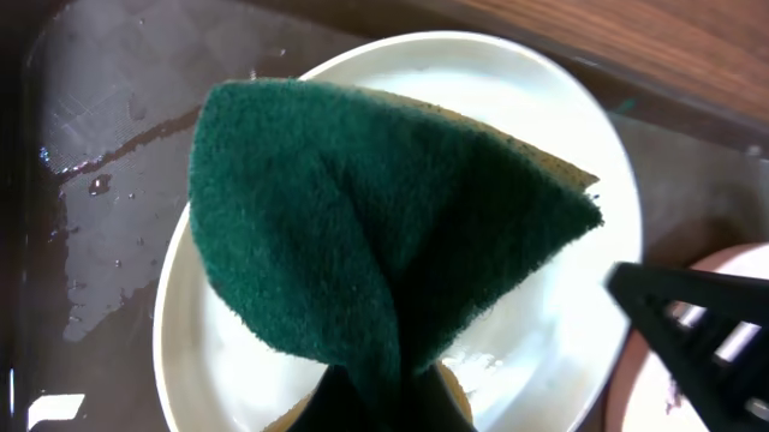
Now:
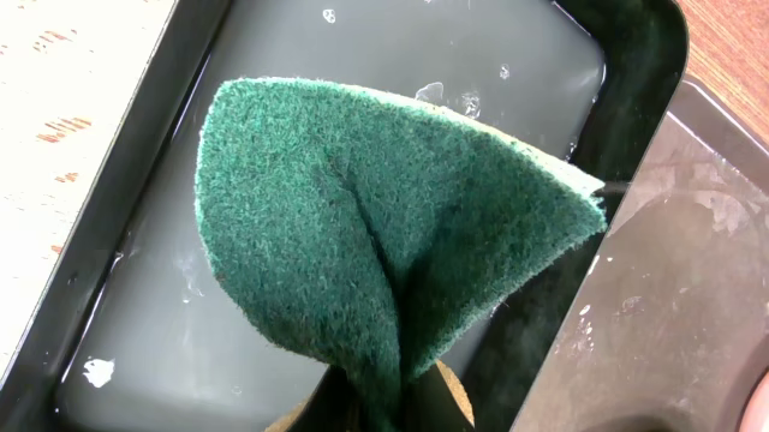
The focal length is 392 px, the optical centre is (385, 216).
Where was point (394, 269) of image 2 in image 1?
moved
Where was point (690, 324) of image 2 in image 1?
hidden
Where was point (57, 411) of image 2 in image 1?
out of view
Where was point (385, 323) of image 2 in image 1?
moved
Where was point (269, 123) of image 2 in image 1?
moved
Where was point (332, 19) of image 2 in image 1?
out of view
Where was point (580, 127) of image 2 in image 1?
out of view
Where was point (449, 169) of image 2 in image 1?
moved
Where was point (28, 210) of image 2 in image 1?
out of view
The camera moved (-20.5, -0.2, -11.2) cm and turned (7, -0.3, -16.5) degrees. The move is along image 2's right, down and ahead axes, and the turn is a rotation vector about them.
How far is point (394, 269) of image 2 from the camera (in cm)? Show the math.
Same point in image 1: it moved, so can't triangulate
Estimated depth ≈ 8.1 cm
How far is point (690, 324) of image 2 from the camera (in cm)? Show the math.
Same point in image 1: hidden, so can't triangulate
Estimated depth ≈ 27.0 cm
